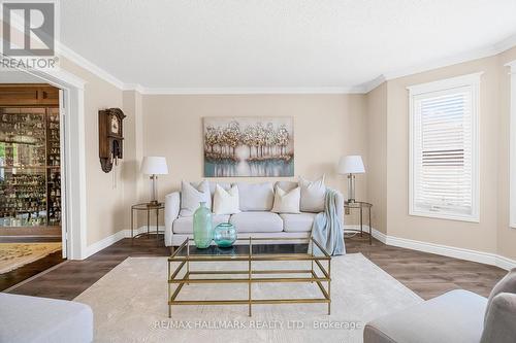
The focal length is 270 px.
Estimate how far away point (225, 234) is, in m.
2.520
